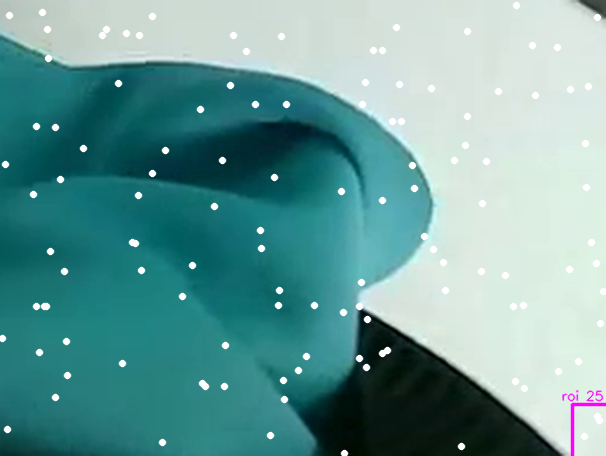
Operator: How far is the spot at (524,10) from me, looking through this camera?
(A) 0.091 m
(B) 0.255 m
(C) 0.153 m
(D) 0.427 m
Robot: (D)
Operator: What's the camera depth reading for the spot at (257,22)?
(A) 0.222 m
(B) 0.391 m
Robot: (B)
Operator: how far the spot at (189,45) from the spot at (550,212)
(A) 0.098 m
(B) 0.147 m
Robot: (B)
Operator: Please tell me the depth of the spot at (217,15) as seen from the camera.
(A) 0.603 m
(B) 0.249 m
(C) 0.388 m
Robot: (C)
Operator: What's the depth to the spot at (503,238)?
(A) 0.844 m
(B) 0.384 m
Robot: (B)
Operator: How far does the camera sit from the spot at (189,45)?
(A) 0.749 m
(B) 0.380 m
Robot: (B)
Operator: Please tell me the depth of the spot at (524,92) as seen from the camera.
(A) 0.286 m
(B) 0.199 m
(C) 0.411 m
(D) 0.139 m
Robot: (C)
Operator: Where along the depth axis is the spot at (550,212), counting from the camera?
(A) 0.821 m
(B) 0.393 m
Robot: (B)
